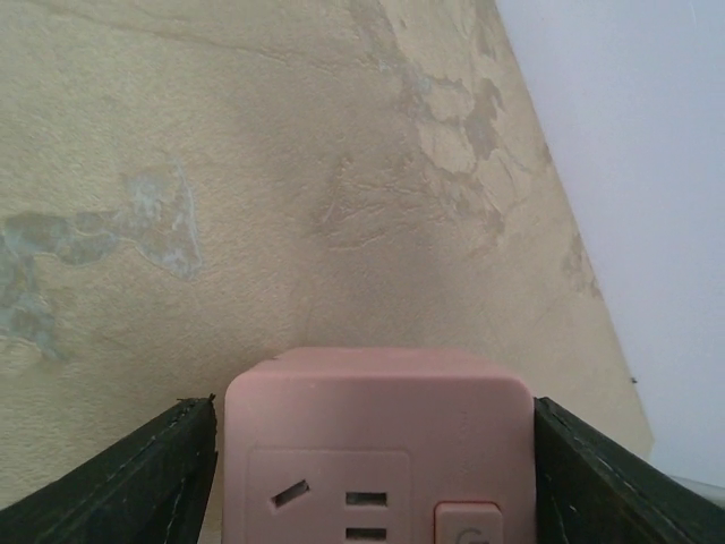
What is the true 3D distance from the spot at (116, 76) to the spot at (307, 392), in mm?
97 millimeters
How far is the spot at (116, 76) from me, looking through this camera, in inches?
4.5 inches
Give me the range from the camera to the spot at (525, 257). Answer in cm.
25.2 centimeters
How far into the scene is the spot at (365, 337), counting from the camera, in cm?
16.6 centimeters
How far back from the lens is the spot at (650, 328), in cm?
32.2 centimeters
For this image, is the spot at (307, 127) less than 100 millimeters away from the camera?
no
